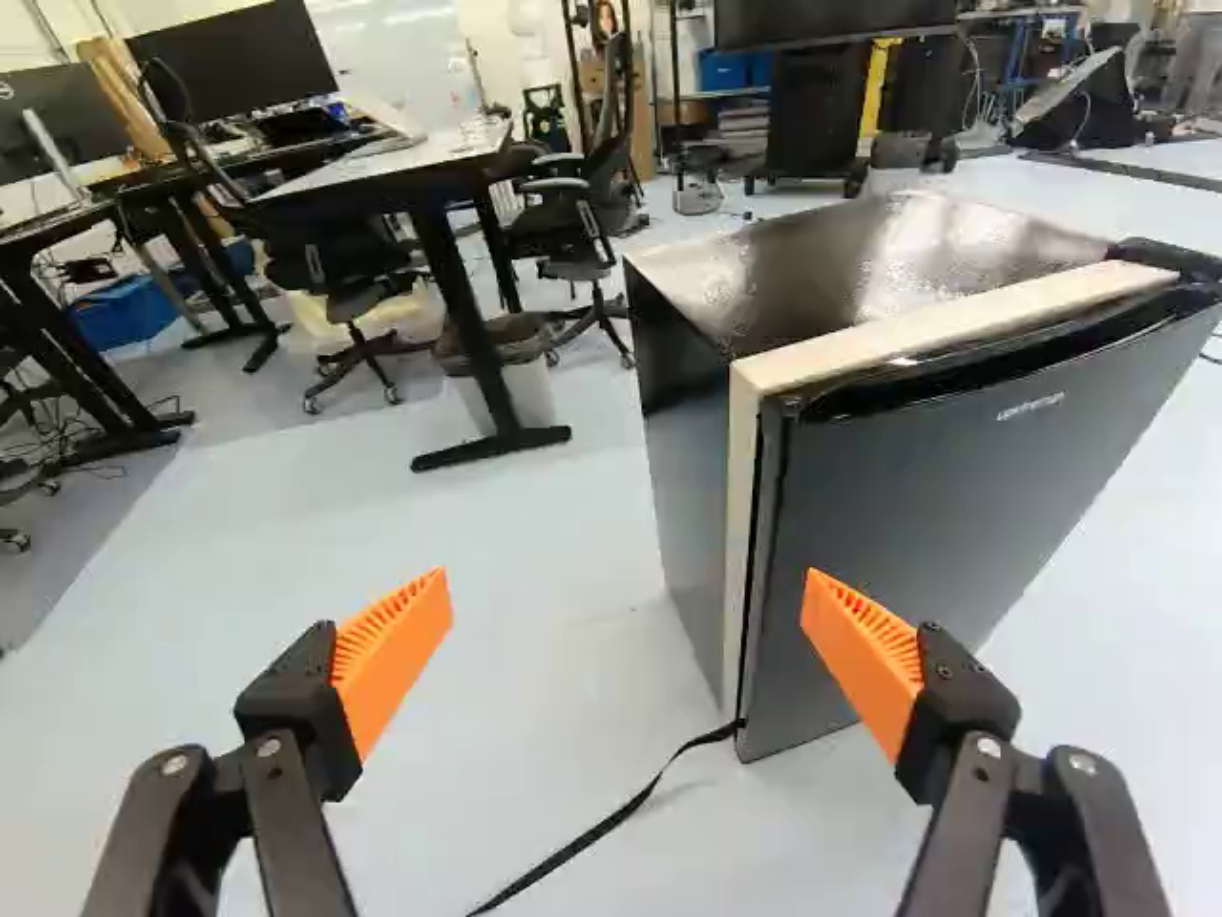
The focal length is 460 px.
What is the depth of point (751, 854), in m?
0.75
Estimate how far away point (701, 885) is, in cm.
72.6
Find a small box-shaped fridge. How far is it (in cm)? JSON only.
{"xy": [898, 390], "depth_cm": 34.5}
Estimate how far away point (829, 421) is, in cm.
33.1
